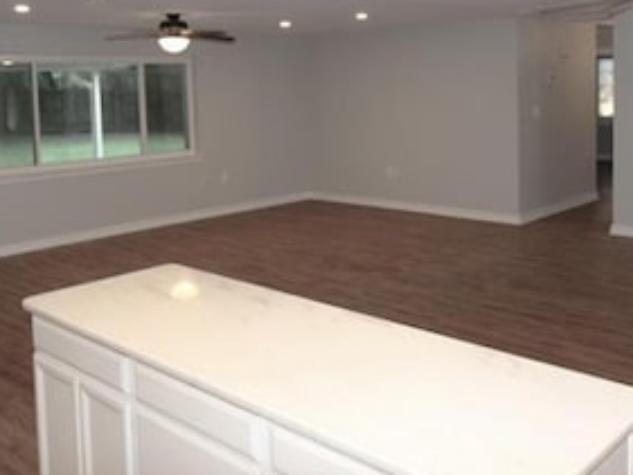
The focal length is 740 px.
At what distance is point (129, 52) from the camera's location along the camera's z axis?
831 cm

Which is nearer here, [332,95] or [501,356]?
[501,356]

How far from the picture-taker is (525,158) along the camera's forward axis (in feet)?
26.3

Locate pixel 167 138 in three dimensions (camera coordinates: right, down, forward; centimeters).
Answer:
(-175, -121, 895)

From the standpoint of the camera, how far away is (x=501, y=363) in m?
2.25

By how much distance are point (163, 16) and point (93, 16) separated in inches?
24.5

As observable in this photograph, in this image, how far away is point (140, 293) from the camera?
10.3 feet

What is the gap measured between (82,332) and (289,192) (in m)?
7.43

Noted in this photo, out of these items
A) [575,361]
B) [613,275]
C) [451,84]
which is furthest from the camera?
[451,84]

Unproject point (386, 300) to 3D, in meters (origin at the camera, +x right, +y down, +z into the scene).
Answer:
(0.54, 0.46, 5.70)

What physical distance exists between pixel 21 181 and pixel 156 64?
2.03m

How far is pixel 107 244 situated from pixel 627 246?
5249mm

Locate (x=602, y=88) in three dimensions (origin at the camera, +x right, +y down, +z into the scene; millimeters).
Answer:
(4931, -2549, 12144)

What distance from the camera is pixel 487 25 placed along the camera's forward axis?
25.8 feet

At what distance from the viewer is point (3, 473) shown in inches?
140

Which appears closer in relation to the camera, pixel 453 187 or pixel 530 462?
pixel 530 462

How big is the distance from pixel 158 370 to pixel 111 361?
12.3 inches

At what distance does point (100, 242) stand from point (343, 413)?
6.57 metres

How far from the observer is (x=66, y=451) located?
303 cm

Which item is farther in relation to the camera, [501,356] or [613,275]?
[613,275]

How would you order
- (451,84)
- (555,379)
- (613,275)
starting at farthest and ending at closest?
(451,84) → (613,275) → (555,379)

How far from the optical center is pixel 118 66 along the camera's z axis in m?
8.38

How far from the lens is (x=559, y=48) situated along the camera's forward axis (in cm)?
828
